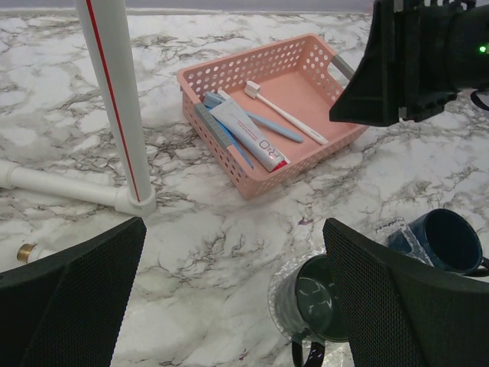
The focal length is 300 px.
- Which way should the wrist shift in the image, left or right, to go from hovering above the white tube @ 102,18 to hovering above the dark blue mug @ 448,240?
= right
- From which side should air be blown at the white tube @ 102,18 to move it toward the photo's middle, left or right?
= left
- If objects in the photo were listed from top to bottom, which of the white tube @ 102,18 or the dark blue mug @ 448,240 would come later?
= the dark blue mug
